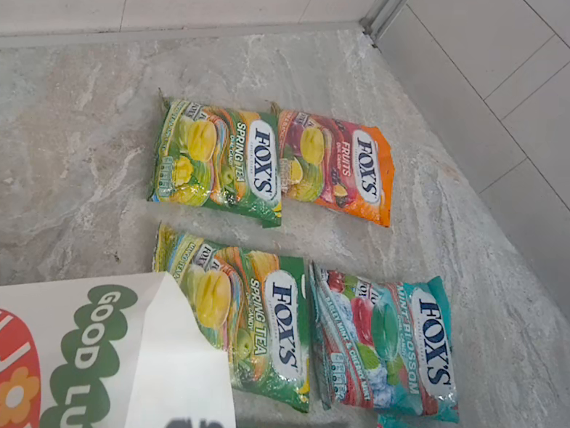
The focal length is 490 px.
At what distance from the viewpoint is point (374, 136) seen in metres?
0.657

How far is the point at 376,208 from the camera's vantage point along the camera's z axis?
24.56 inches

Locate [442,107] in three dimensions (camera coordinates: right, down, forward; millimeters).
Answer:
(238, -159, 821)

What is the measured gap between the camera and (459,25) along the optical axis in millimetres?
772

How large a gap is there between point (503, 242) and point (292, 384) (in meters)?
0.379

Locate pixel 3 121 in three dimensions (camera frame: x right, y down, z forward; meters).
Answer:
(-0.296, -0.089, 0.458)

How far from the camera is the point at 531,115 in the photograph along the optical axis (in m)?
0.731

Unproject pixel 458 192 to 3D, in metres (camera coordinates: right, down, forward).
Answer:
(0.227, -0.031, 0.728)

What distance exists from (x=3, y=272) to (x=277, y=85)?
42.2cm

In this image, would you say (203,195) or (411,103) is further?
(411,103)

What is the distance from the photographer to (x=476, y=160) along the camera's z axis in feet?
2.623

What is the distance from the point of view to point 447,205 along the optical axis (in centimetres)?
70.4

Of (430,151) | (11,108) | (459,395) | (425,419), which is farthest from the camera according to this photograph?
(430,151)

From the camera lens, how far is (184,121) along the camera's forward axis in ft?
1.739

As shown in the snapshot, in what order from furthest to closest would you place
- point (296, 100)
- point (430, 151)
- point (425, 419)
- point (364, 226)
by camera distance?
point (430, 151), point (296, 100), point (364, 226), point (425, 419)

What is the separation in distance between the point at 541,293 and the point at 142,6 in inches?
24.14

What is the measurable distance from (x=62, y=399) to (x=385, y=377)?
42.9cm

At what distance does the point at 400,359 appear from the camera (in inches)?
21.35

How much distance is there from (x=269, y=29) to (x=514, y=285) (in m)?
0.457

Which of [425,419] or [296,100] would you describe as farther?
[296,100]

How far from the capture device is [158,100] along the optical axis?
1.852 ft

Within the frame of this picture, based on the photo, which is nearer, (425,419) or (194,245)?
(194,245)

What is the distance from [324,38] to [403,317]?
0.420m
